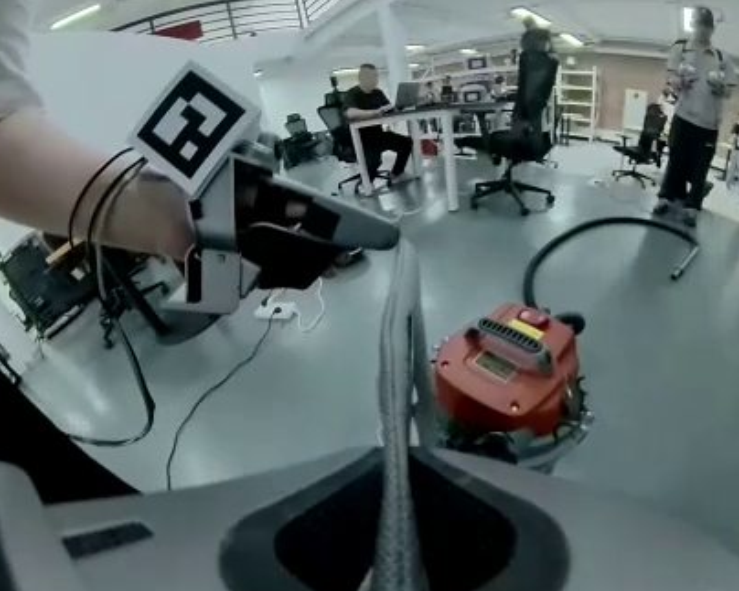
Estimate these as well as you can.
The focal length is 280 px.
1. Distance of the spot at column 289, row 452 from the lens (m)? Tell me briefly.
I'd estimate 0.782 m.
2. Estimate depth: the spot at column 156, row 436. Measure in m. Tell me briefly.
I'd estimate 0.914 m.
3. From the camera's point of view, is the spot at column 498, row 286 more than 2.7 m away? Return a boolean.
False
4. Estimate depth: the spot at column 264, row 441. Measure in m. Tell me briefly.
Roughly 0.829 m from the viewpoint.
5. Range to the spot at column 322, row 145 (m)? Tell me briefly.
5.958 m or so.
